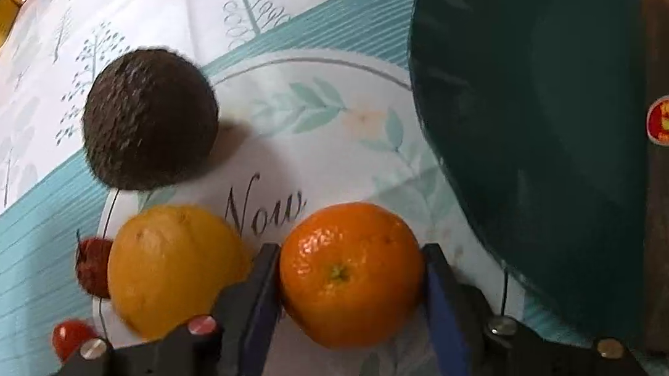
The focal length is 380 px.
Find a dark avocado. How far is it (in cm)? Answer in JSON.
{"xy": [151, 107], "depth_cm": 12.5}
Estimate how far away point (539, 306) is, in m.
0.110
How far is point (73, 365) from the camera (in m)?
0.056
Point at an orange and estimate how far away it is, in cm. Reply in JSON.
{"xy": [350, 260], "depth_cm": 9.9}
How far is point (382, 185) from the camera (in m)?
0.142
